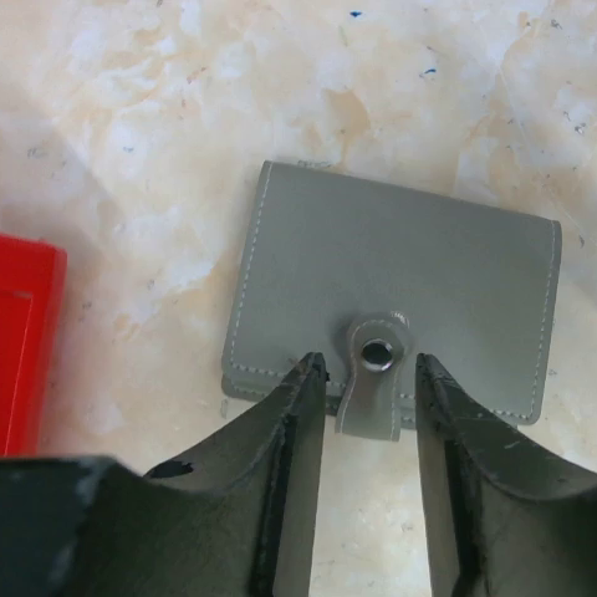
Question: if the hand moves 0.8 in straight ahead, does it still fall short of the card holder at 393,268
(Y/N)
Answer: Y.

